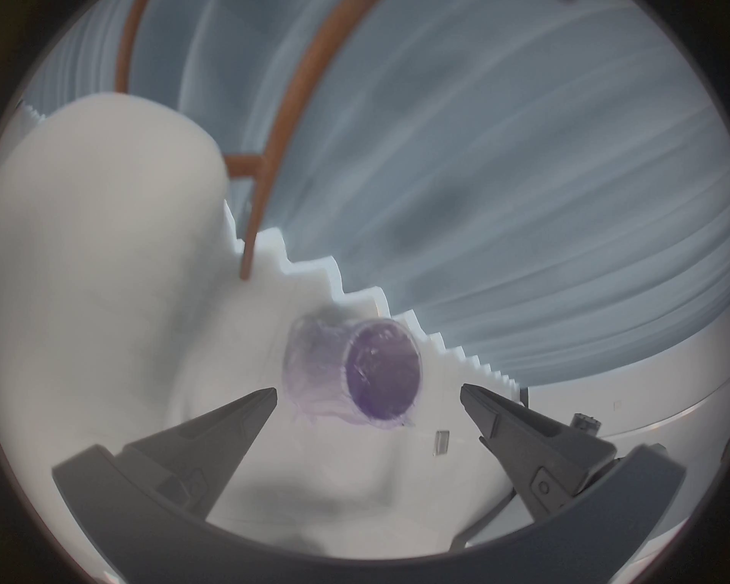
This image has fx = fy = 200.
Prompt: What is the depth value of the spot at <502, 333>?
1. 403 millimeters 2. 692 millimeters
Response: 2.

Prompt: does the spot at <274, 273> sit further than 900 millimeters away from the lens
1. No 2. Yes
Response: 1.

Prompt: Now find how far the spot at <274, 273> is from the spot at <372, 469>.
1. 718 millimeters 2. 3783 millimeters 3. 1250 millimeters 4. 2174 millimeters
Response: 1.

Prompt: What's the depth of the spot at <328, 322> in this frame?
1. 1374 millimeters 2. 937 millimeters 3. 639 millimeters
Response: 3.

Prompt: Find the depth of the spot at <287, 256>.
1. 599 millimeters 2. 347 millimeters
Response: 1.

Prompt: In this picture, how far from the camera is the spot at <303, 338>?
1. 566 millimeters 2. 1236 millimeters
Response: 1.

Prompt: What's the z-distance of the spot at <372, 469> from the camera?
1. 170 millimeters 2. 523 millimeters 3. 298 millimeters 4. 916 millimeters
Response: 2.

